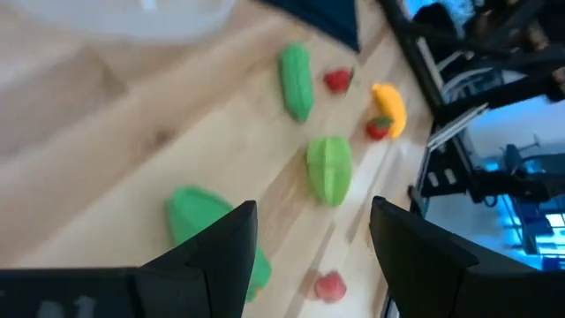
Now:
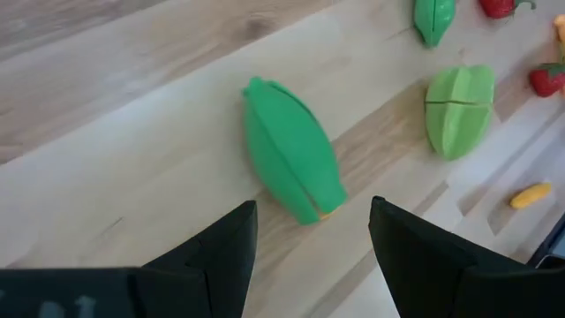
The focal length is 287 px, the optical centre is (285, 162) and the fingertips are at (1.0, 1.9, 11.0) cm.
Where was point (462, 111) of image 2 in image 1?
[334, 173]
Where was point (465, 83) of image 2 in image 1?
[332, 151]
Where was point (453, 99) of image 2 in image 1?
[326, 164]
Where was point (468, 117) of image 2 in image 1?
[339, 176]
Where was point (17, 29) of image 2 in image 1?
out of view
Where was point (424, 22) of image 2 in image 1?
[294, 107]
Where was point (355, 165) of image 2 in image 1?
[268, 233]
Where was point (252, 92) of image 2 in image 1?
[176, 201]
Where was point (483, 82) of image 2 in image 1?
[342, 148]
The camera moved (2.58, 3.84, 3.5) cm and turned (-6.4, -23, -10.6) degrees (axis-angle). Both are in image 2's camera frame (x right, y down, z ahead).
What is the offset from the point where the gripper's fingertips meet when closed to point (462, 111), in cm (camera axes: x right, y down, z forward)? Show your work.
Same point in image 1: (334, 173)
Lens distortion: small
With the camera's turn undone = (334, 173) rotated by (6.4, 23, 10.6) degrees = (468, 162)
Parallax in y = 162 - 111 = 51 px
Pixels from centre = 162 - 162 = 0 px
Depth = (focal length · move down - pixels from centre · move ahead) / parallax = (287 · 3.84 - 0 · 3.5) / 51 = (1102.08 - 0) / 51 = 1102.08 / 51 = 21.6 cm
Right of the camera ≈ 13.5 cm
Down from the camera ≈ -3.8 cm
Offset = (right, down, depth) - fingertips = (13.5, -3.8, 21.6) - (1.0, 1.9, 11.0) = (12.5, -5.7, 10.6) cm
Between the fingers? no
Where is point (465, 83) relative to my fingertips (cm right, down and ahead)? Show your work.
Same point in image 1: (332, 151)
Lens distortion: small
With the camera's turn undone = (332, 151) rotated by (6.4, 23, 10.6) degrees = (472, 136)
Parallax in y = 136 - 83 = 53 px
Pixels from centre = 136 - 162 = -26 px
Depth = (focal length · move down - pixels from centre · move ahead) / parallax = (287 · 3.84 - (-26) · 3.5) / 53 = (1102.08 - (-91)) / 53 = 1193.08 / 53 = 22.5 cm
Right of the camera ≈ 14.3 cm
Down from the camera ≈ -6.2 cm
Offset = (right, down, depth) - fingertips = (14.3, -6.2, 22.5) - (1.0, 1.9, 11.0) = (13.3, -8.1, 11.5) cm
Between the fingers? no
